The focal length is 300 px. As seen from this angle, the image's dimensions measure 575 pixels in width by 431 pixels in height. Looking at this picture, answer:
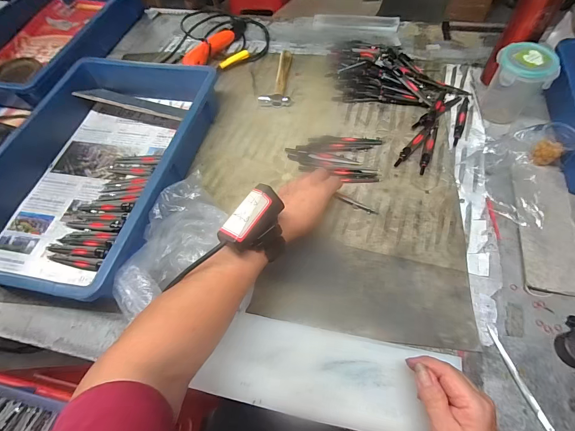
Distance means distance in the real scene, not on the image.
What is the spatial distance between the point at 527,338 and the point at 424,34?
25.32 inches

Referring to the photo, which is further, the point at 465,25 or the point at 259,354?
the point at 465,25

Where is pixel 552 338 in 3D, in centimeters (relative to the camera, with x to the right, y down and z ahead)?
(31.4, 14.5, 33.9)

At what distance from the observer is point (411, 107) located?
1.857ft

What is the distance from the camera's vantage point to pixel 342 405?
0.321 metres

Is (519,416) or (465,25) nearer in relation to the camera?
(519,416)

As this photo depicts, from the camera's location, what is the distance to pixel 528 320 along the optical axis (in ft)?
1.166

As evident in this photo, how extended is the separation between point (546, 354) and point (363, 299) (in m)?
0.215

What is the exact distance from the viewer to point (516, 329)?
1.145 ft

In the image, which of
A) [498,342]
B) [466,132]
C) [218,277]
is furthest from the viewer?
[466,132]

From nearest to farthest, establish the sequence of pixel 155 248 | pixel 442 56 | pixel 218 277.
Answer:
pixel 218 277 → pixel 155 248 → pixel 442 56

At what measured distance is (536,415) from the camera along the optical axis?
0.302 meters

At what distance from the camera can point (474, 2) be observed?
1.788 m

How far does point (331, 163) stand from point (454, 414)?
35.7 centimetres

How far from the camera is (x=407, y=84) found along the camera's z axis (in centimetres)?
53.7

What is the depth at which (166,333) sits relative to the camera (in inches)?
9.70

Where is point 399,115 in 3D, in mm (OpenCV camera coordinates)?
(210, -187, 551)

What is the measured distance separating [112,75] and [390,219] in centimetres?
60.0

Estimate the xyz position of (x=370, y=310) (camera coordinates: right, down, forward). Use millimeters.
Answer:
(107, 121, 375)

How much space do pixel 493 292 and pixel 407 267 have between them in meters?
0.109

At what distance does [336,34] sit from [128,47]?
50.4 centimetres

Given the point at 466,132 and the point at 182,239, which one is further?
the point at 466,132

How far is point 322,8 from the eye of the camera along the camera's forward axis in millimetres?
1320
